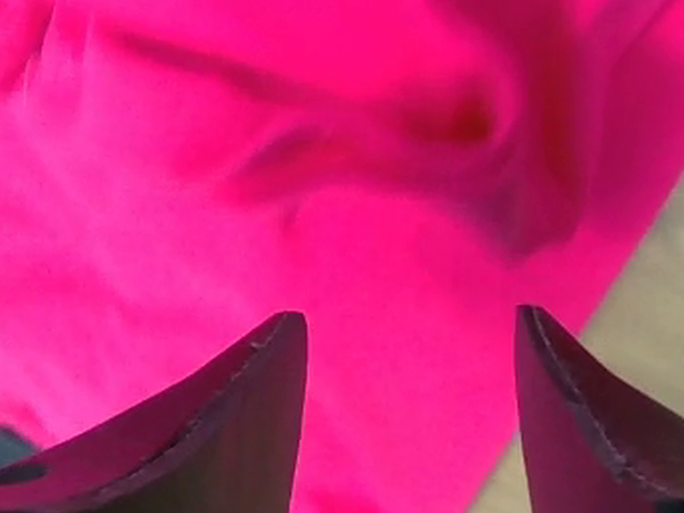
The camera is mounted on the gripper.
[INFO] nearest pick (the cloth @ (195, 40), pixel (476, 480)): the cloth @ (195, 40)
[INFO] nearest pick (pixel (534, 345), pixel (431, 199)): pixel (534, 345)
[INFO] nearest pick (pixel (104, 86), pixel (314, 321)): pixel (104, 86)
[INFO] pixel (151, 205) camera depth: 0.215 meters
